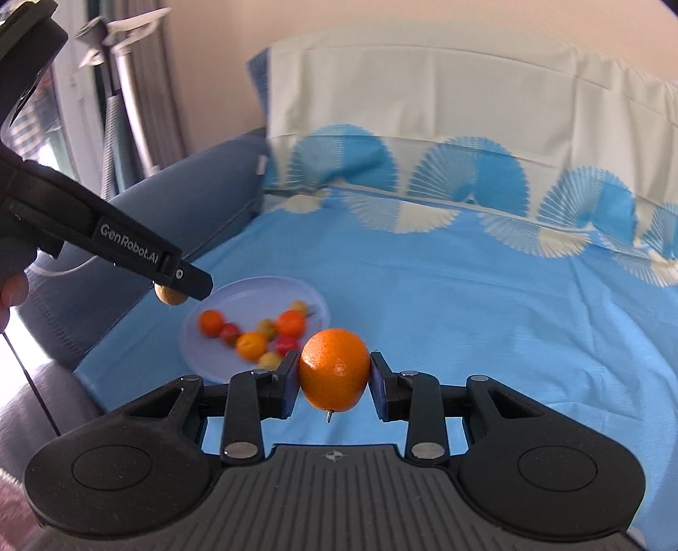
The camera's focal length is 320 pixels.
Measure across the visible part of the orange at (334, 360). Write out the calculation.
True size ≈ 3.4 cm
Opposite edges: (334, 329), (334, 411)
Size in pixels = 411 - 329 = 82 px
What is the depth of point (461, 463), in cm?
5.2
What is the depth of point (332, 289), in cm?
46.2
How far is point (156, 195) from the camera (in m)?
0.468
